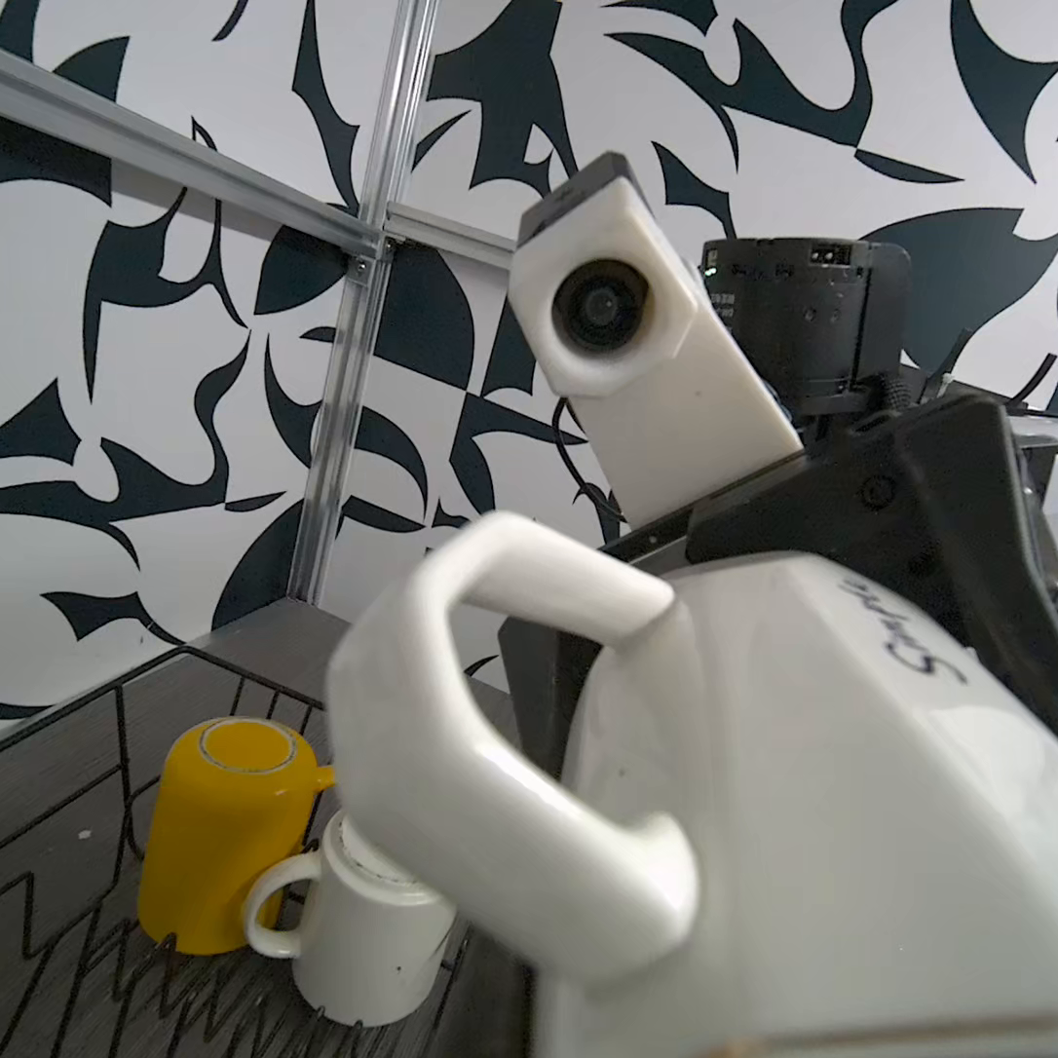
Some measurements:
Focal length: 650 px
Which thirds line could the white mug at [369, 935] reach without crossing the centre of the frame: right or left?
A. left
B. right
A. left

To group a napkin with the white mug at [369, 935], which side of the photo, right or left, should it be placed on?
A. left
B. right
A. left

